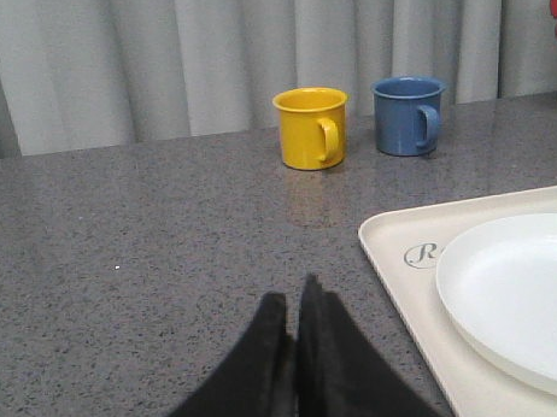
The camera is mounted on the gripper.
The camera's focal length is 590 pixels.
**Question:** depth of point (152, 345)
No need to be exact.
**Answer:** Roughly 15 in.

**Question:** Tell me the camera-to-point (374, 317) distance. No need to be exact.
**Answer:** Approximately 15 in.

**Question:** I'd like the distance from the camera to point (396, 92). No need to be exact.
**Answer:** Point (396, 92) sits about 26 in away.

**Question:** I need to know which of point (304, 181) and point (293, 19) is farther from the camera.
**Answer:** It would be point (293, 19).

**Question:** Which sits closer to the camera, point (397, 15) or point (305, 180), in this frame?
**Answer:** Point (305, 180) is closer.

